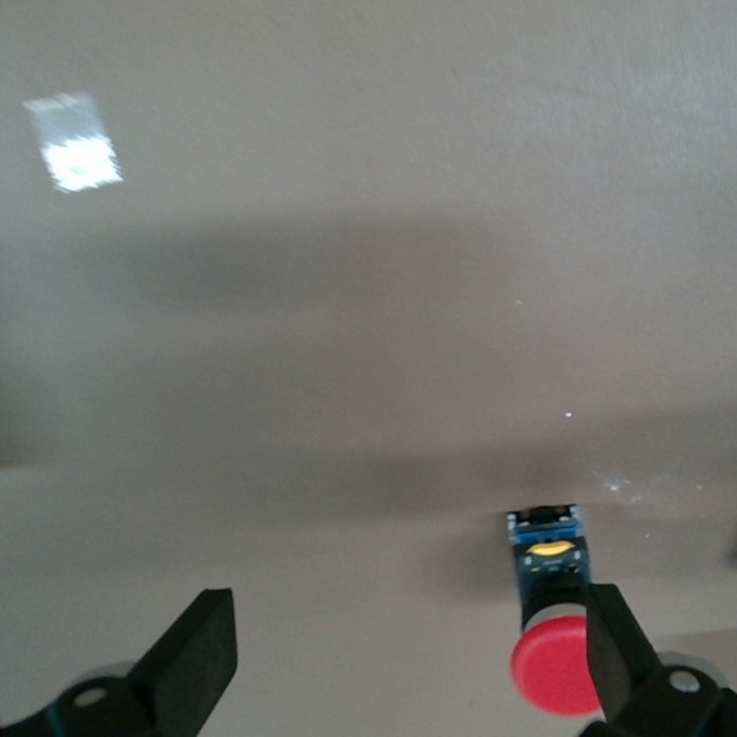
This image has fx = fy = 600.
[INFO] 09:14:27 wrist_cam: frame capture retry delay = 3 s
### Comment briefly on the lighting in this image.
Dim and uneven, with soft shadows and a bright glare

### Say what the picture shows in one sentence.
Two black gripper fingers reach over a greyish-beige surface, with a red push button on a dark blue body by the right finger and a small shiny, silvery patch at the upper left.

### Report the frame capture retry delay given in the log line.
The frame capture retry delay is 3 s.

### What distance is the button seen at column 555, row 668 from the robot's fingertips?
Around 0.061 metres

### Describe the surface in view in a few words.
A plain, smooth greyish-beige surface

